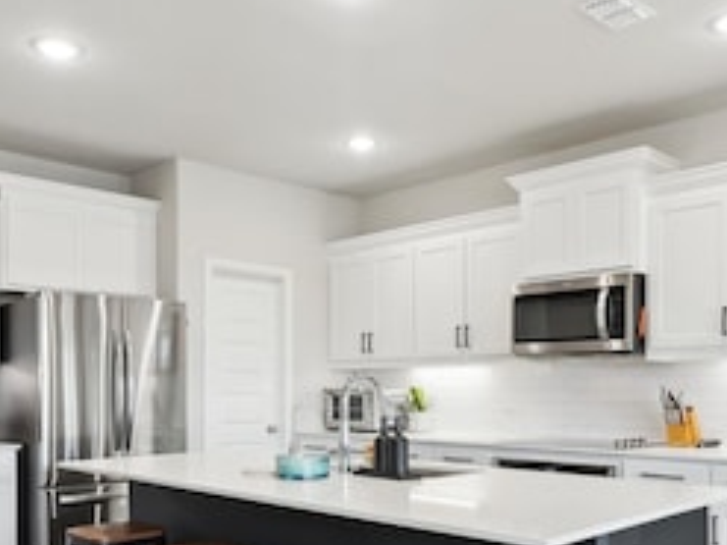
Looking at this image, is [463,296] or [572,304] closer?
[572,304]

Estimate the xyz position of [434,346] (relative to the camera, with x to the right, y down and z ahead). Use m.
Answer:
(0.49, 0.53, 5.70)

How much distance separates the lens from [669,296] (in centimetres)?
446

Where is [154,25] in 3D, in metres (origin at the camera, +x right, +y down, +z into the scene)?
(-0.89, -1.02, 3.78)

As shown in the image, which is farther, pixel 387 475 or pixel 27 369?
pixel 27 369

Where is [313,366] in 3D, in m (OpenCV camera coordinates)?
(-0.38, 0.76, 6.40)

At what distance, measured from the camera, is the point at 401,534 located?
2502 millimetres

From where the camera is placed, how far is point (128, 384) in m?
5.13

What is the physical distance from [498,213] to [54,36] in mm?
2759

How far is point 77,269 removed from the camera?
17.8 feet

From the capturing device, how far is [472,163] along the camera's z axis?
19.5 feet

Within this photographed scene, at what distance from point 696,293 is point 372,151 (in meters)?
2.29

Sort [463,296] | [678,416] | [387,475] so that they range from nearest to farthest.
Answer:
[387,475] → [678,416] → [463,296]

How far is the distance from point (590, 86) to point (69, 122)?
293 cm

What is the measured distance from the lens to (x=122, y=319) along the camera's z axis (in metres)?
5.17

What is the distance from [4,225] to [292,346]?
6.99ft

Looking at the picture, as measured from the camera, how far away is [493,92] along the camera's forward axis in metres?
4.58

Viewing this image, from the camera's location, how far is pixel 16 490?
4814mm

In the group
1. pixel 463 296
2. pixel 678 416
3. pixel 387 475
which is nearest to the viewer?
pixel 387 475

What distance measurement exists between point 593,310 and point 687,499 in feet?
7.62

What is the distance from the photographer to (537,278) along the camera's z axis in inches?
196

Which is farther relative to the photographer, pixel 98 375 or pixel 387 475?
pixel 98 375

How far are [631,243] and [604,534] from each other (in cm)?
280
